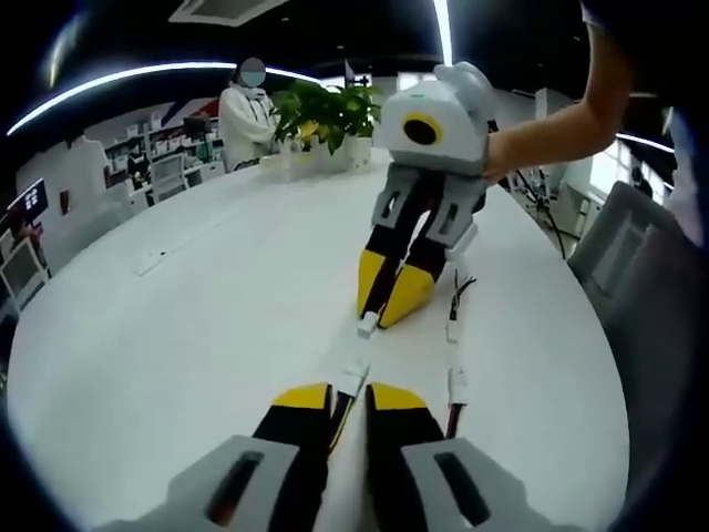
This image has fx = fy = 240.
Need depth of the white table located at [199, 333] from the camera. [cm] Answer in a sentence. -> Looking through the camera, the white table located at [199, 333] is about 15.7 cm away.
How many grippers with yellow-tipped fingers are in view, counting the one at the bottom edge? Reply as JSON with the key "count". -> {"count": 2}
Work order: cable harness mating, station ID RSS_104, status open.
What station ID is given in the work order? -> The station ID is RSS_104.
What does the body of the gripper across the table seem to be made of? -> It seems to be made of hard plastic.
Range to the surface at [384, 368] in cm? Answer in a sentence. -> From the look of it, the surface at [384, 368] is 13.7 cm from the camera.
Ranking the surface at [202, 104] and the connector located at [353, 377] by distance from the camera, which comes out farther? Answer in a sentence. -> Depth comparison of the surface at [202, 104] and the connector located at [353, 377]: the farther is the surface at [202, 104].
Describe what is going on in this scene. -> Two grippers with yellow-tipped fingers are working over a white table, each near a small white connector, and more wires with connectors lie to the right. Leafy green plants stand at the far end of the table. Behind it is an office-like room with chairs, strip lights and a person in a white top.
